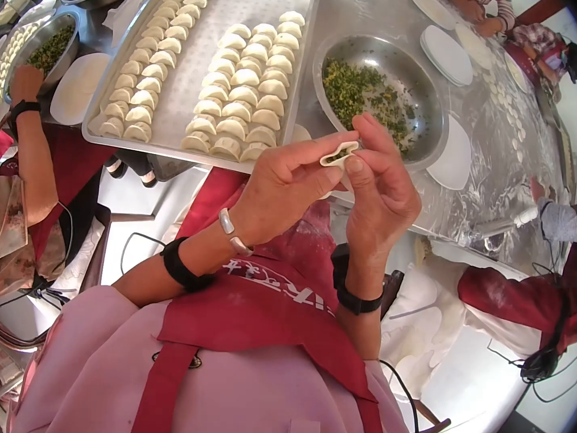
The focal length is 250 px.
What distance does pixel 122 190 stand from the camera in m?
0.903

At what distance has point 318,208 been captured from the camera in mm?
508

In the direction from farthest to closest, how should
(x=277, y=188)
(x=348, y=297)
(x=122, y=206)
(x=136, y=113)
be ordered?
(x=122, y=206)
(x=136, y=113)
(x=348, y=297)
(x=277, y=188)

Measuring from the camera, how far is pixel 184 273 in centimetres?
23.6

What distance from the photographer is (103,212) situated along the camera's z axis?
52.8 centimetres

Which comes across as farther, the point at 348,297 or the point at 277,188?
the point at 348,297

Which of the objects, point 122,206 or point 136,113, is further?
point 122,206

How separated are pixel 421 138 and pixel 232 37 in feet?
1.421

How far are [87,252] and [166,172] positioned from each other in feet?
1.425

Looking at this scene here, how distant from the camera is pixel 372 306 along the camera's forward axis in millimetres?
271

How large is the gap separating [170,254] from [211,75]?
1.097 ft

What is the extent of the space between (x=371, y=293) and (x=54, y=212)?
0.601 m

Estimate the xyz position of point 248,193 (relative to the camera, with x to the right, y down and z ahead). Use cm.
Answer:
(-3.5, -2.1, 21.4)

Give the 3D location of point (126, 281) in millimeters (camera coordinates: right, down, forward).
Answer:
(-182, 76, 231)

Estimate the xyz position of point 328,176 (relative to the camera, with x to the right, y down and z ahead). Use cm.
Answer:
(3.7, -3.6, 22.4)

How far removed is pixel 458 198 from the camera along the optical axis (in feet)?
1.655

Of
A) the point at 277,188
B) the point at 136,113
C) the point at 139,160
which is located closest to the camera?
the point at 277,188

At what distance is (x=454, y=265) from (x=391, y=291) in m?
0.540

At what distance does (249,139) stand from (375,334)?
13.85 inches

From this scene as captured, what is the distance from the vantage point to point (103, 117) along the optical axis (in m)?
0.348

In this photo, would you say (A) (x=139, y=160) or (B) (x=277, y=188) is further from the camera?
(A) (x=139, y=160)

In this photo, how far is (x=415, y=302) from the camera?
614 millimetres

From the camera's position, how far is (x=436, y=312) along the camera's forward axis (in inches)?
24.65
